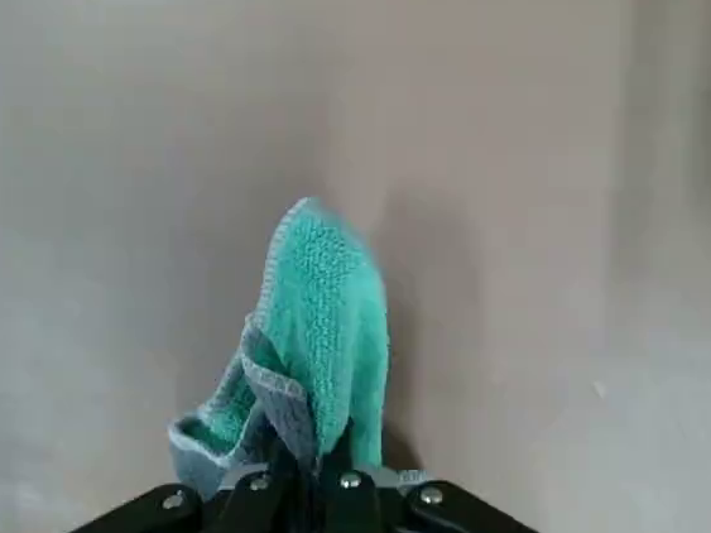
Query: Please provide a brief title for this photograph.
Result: Gripper holding a green and grey cloth
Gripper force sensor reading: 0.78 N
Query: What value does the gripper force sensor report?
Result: 0.78 N
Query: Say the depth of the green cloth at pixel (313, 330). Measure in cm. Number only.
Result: 12
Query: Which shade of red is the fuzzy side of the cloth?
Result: It is turquoise green, not red.
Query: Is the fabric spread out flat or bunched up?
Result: The fabric is bunched up and folded over on itself.
